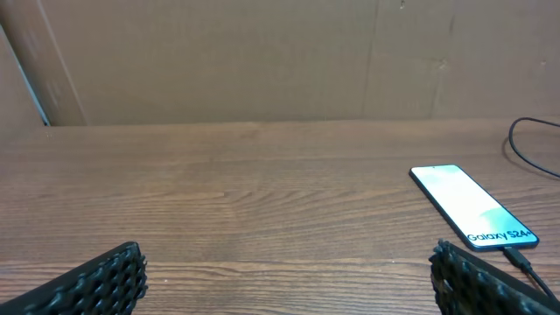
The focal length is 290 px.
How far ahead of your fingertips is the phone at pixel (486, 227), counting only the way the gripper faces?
Around 183 mm forward.
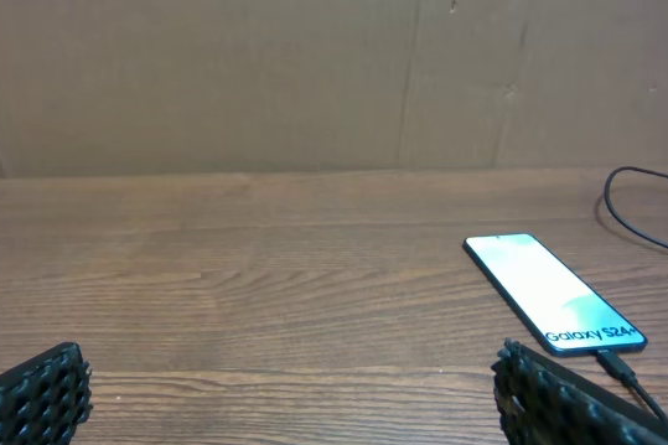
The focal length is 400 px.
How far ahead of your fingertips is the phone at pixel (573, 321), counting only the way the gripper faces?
Around 183 mm forward.
